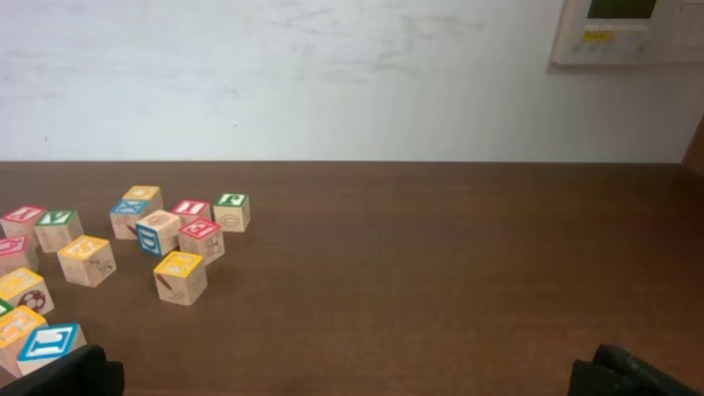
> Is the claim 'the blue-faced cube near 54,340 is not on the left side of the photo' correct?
no
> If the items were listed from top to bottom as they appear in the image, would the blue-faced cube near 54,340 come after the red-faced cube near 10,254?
yes
